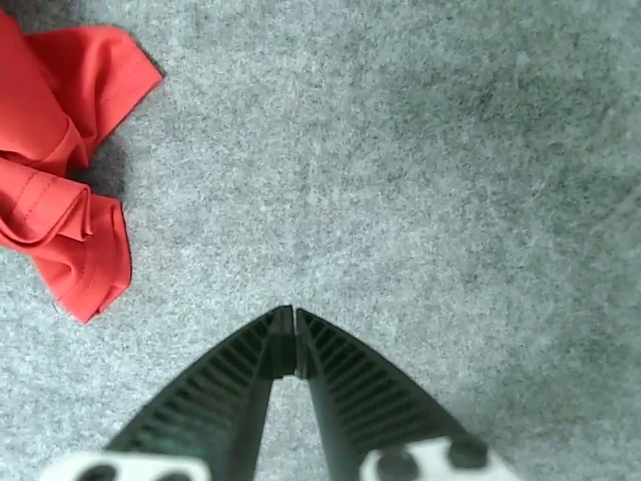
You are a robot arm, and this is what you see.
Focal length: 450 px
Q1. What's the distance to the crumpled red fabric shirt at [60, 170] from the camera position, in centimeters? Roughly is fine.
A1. Depth: 20 cm.

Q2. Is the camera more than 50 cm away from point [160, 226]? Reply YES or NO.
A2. NO

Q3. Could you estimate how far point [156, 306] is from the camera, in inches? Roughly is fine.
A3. Looks like 9 in.

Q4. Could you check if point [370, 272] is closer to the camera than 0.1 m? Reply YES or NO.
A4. NO

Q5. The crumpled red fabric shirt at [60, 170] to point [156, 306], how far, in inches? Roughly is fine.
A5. Around 3 in, point to point.

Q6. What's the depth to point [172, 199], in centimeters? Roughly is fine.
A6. I'd estimate 23 cm.

